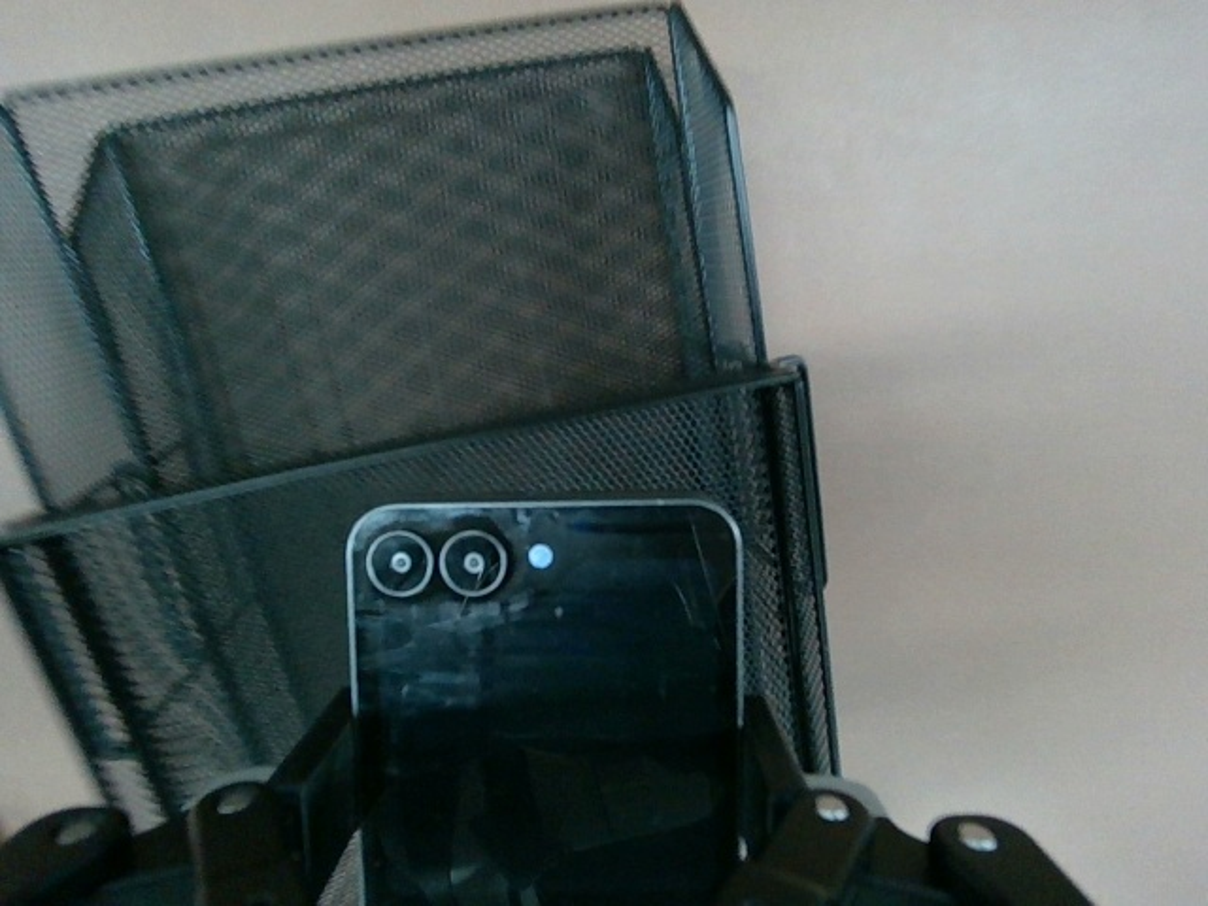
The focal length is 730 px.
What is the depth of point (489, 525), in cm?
14.2
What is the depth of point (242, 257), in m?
0.336
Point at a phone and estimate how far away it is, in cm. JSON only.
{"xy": [548, 650], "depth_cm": 14.2}
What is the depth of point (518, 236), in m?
0.352
